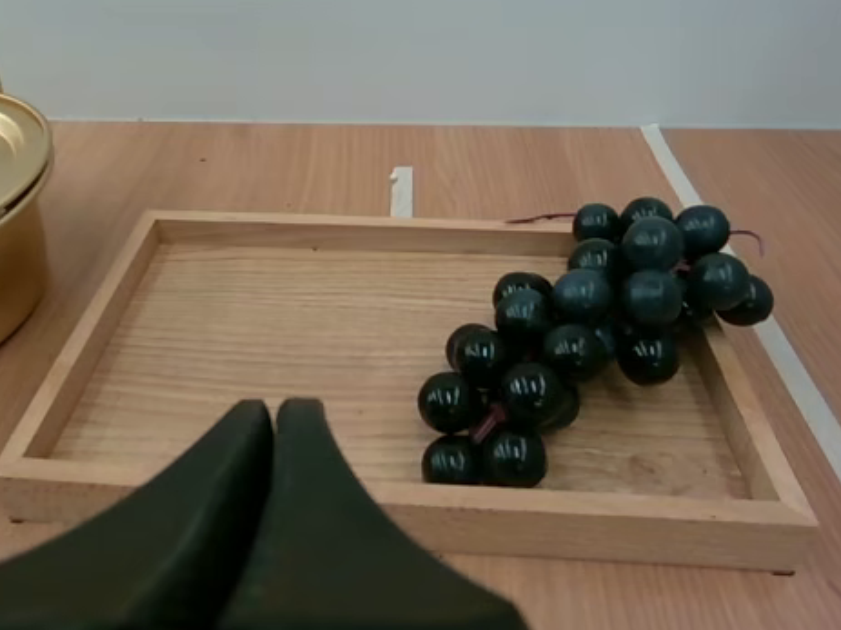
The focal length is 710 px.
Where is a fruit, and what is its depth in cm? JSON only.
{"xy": [451, 407], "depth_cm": 23.7}
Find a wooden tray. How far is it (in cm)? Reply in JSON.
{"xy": [217, 311], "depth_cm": 32.1}
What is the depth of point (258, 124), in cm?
49.1
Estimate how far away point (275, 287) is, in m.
0.333
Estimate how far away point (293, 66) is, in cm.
47.0
